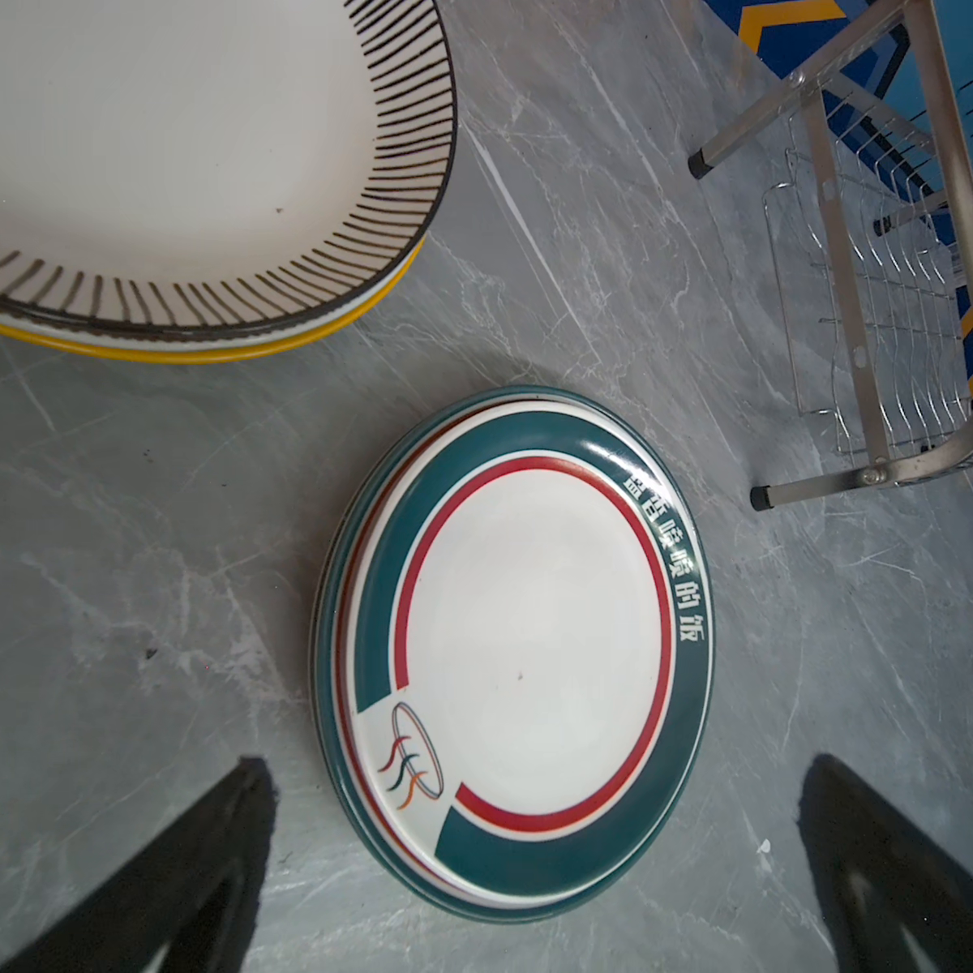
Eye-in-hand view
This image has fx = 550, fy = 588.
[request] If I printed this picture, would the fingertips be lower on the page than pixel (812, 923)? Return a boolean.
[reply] False.
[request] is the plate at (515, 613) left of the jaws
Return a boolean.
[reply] True
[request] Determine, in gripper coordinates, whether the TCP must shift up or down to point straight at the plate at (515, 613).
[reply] Down.
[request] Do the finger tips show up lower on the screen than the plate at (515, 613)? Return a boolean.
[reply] True.
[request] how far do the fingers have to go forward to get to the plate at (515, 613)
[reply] About 11.5 centimetres.
